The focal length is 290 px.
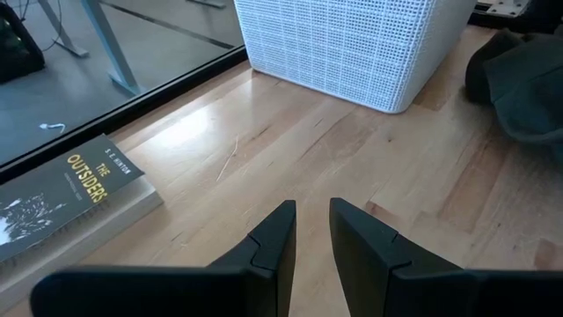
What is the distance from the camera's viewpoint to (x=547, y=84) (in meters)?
0.294

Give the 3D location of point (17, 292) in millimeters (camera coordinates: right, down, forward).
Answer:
(-215, 107, 229)

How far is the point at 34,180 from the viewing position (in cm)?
30.6

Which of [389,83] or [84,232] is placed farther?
[389,83]

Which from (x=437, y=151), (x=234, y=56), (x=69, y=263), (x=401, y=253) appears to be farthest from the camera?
(x=234, y=56)

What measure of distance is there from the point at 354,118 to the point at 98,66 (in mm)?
2959

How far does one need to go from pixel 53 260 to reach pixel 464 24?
0.689m

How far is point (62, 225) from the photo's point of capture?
245 millimetres

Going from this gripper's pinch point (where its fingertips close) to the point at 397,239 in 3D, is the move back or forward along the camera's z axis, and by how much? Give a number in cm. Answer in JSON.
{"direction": "back", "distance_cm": 4.0}

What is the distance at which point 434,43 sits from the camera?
353mm

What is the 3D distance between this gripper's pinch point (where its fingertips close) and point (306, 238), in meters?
0.160

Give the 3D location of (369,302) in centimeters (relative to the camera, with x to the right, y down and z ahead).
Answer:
(2.1, 3.4, 6.8)

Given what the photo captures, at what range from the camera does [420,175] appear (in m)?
0.308

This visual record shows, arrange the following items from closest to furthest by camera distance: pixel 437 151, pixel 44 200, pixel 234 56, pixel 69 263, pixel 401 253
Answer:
pixel 401 253 < pixel 69 263 < pixel 44 200 < pixel 437 151 < pixel 234 56

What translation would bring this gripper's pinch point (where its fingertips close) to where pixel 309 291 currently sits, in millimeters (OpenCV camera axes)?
(11, 85, 118)

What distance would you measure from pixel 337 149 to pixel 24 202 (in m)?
0.333

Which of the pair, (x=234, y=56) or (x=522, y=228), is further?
(x=234, y=56)

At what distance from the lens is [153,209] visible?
0.291m

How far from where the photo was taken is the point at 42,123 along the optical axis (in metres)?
1.986

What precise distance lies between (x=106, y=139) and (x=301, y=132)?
243 mm

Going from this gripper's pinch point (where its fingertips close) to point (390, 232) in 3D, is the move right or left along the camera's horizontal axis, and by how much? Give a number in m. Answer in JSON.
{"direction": "right", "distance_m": 0.018}

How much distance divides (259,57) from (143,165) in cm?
25.6

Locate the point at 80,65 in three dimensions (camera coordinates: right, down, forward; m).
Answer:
(-1.887, -0.884, 2.620)

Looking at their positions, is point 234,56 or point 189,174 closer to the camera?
point 189,174

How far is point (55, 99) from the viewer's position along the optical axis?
2.213 m

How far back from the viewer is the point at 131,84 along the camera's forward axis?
2178 millimetres

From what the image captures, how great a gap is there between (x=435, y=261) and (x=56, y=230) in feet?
0.963
